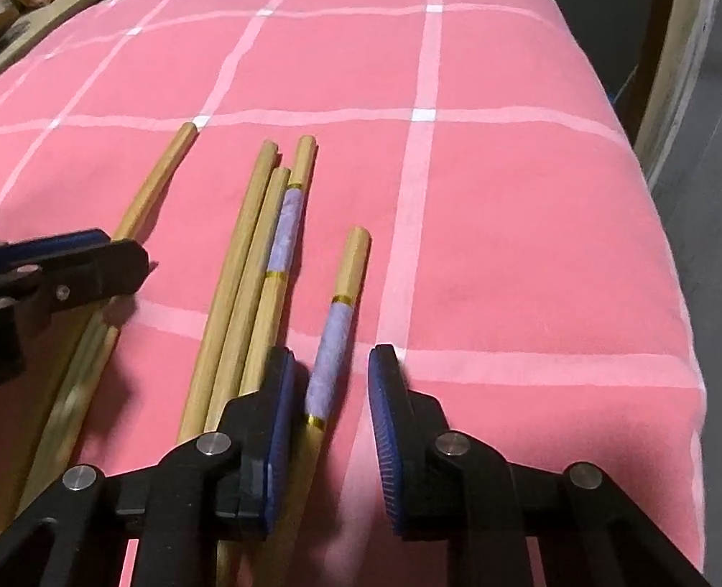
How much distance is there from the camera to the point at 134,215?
6.24 inches

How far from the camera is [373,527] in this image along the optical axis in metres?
0.102

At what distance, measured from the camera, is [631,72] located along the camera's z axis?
36.01 inches

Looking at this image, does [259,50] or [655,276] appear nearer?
[655,276]

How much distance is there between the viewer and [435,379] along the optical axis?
12.2cm

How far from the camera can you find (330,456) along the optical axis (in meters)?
0.114

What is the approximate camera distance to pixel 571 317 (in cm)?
12.6

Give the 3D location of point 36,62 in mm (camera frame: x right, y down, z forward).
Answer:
(-281, -195, 267)

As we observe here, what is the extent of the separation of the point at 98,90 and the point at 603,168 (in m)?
0.281

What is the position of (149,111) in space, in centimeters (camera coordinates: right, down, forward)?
(-11.3, -9.6, 20.2)

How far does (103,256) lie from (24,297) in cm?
4.0

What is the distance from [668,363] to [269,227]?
0.140 metres

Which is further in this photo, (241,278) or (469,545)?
(241,278)

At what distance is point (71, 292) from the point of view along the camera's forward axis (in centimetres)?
11.7

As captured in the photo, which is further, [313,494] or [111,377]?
[111,377]

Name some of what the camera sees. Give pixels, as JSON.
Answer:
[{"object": "purple band", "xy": [333, 342]}]

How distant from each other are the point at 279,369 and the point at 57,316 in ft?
0.325

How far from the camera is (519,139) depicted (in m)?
0.161
